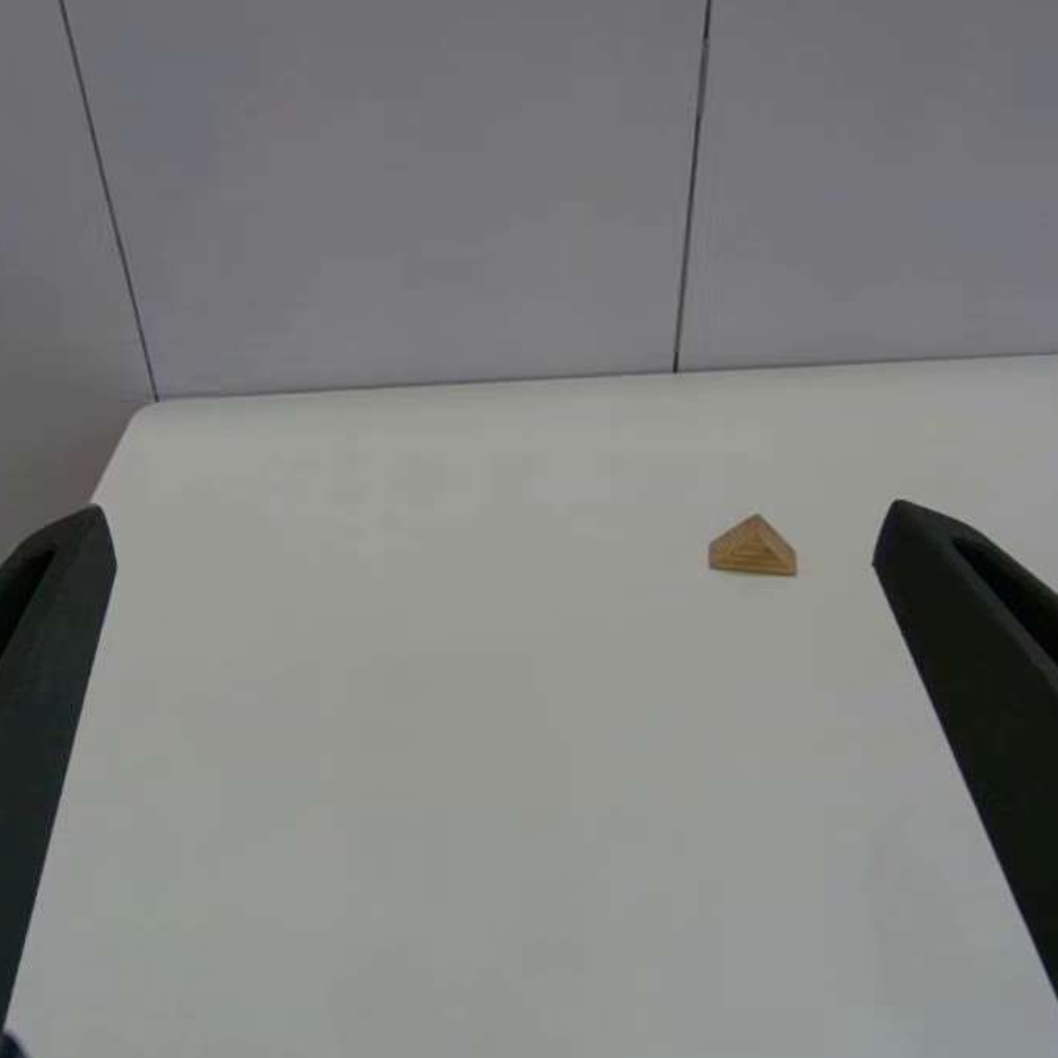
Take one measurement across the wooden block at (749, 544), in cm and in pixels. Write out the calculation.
True size ≈ 4.2 cm
Endpoints: (711, 544), (788, 544)
Apparent size = 788 - 711 = 77 px
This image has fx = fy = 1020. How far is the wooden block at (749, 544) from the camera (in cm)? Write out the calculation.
Depth = focal length · true size / apparent size = 1020 · 4.2 / 77 = 55.6 cm
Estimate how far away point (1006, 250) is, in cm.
70.5
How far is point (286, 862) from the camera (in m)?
0.432
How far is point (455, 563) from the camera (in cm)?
59.1
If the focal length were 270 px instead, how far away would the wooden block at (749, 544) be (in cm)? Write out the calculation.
Depth = focal length · true size / apparent size = 270 · 4.2 / 77 = 14.7 cm
